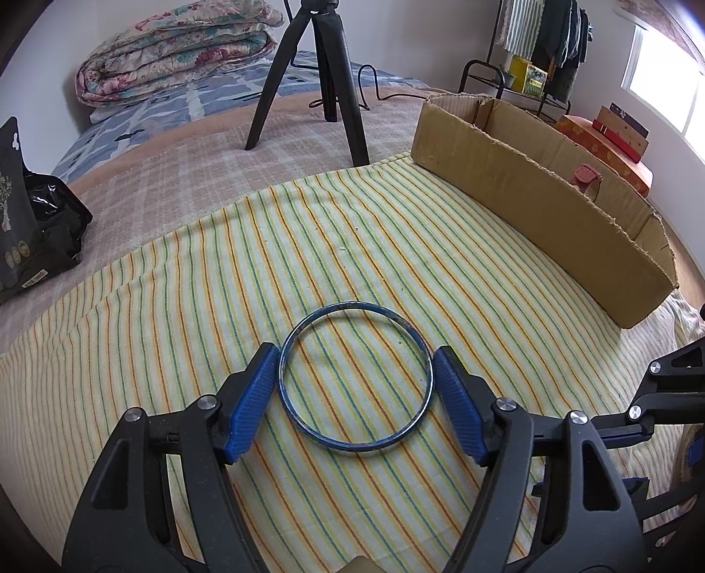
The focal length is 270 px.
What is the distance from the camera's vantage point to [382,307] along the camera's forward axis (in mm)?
135

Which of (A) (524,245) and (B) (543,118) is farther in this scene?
(B) (543,118)

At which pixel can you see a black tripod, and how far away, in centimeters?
(322,74), 22.8 centimeters

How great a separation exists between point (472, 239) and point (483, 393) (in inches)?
4.90

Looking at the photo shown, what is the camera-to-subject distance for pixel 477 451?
63mm

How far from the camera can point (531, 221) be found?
0.554 feet

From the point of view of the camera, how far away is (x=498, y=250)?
0.561 ft

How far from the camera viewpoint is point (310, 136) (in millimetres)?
259

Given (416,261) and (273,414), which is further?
(416,261)

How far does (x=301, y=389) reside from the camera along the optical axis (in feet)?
0.37

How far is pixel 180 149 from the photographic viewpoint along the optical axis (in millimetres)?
241

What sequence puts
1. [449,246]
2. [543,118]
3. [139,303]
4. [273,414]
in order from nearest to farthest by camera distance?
[273,414] → [139,303] → [449,246] → [543,118]

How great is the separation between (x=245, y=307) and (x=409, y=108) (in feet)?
1.21

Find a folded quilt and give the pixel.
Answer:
(176, 48)

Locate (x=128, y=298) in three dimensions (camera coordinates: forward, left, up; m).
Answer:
(0.127, 0.139, -0.009)

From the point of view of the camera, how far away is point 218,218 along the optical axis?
167mm

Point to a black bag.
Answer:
[29, 212]

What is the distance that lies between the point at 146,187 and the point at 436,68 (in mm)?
2079

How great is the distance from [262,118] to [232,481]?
0.965ft

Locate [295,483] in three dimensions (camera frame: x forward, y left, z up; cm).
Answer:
(8.8, 2.3, -8.0)

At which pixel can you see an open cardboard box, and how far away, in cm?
(530, 176), 14.5 cm

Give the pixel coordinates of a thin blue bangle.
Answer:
(356, 376)
